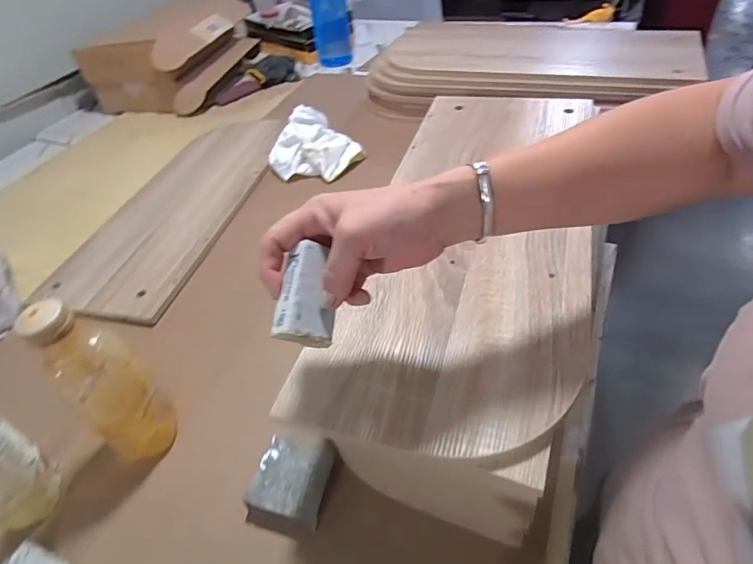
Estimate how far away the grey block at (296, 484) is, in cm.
46.0
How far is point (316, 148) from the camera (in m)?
0.847
